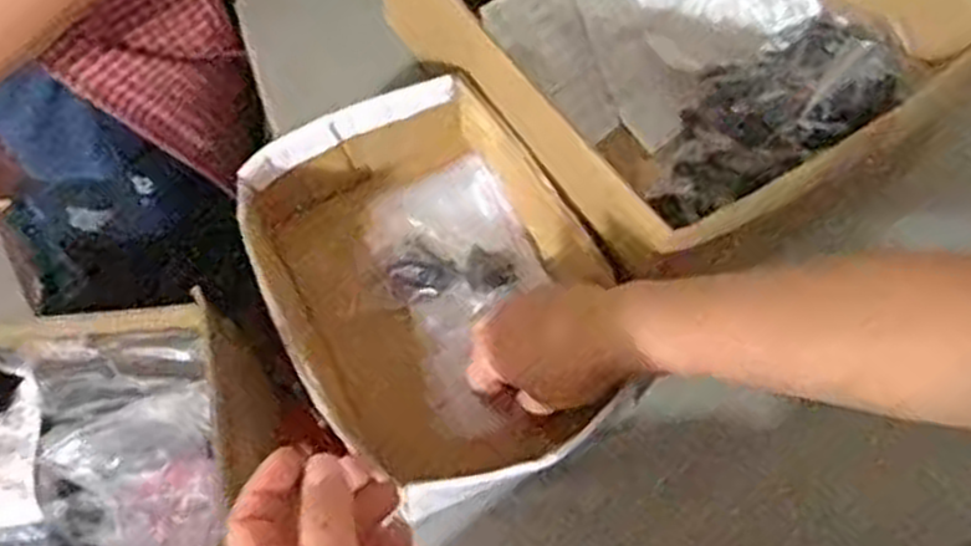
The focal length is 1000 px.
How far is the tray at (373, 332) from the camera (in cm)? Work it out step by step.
Opposite edges: (354, 102), (524, 477)
Real span ≈ 25.9 cm
Span in pixels = √((524 − 354)² + (477 − 102)²) = 412 px
Depth = focal length × real span / span in pixels = 1000 × 25.9 / 412 = 62.9 cm
